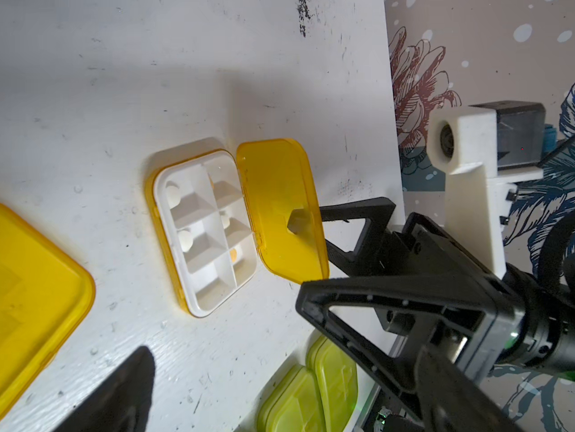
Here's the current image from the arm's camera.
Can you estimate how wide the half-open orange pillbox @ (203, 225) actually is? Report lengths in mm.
Roughly 105mm
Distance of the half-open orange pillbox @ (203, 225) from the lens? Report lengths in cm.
Roughly 21.9cm
